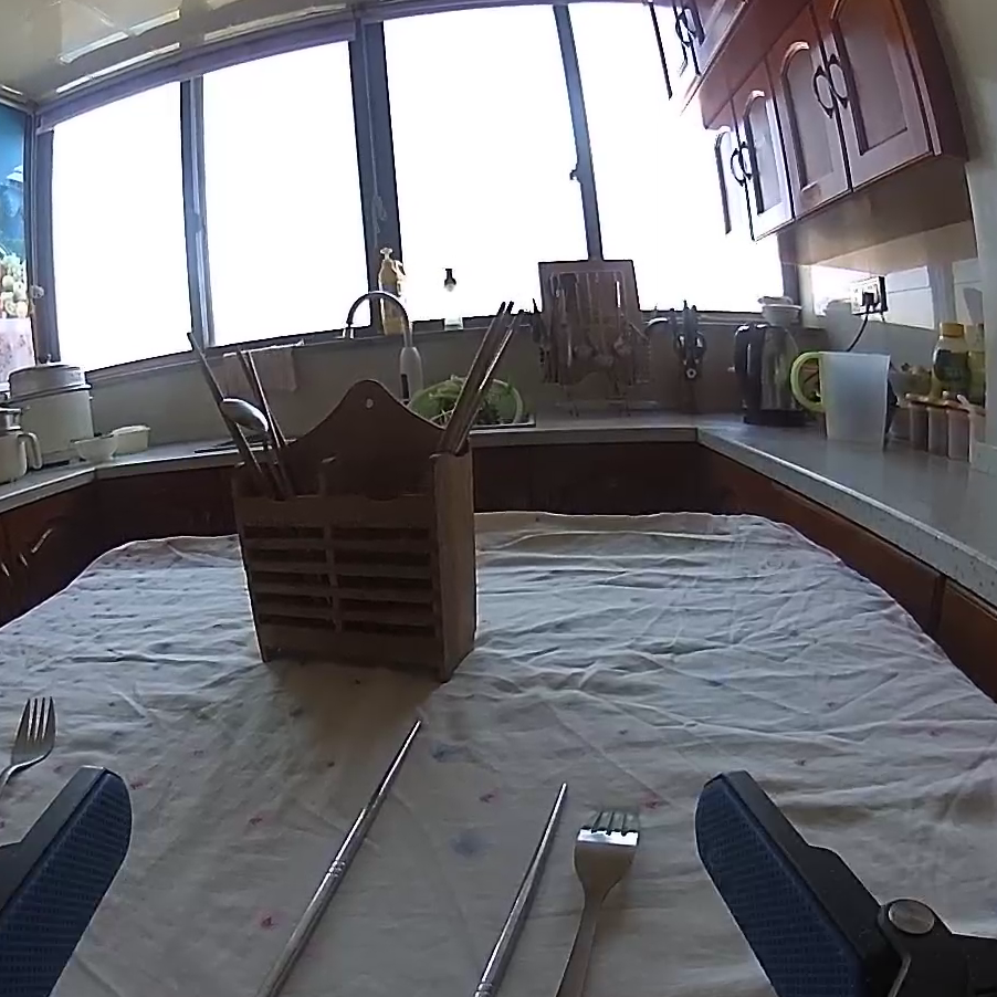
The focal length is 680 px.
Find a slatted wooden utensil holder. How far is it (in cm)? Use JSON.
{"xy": [360, 567], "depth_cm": 41.7}
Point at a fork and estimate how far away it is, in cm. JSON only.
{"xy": [606, 847], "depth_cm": 23.1}
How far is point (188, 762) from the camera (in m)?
0.339
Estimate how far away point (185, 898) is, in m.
0.237
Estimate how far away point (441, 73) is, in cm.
178.7
